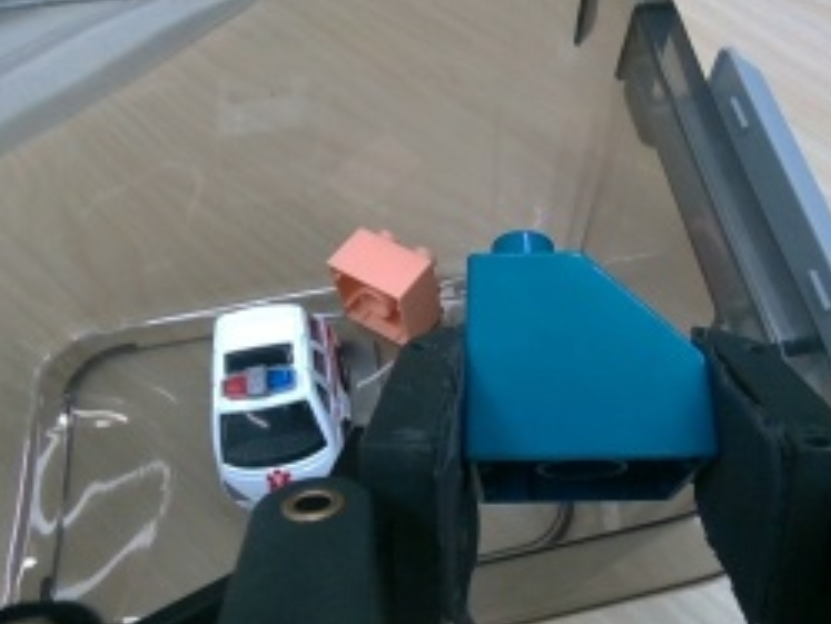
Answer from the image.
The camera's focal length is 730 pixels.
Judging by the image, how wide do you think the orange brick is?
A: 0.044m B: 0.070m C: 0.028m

A

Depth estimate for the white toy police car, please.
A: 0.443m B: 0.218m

B

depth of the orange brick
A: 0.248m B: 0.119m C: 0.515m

A

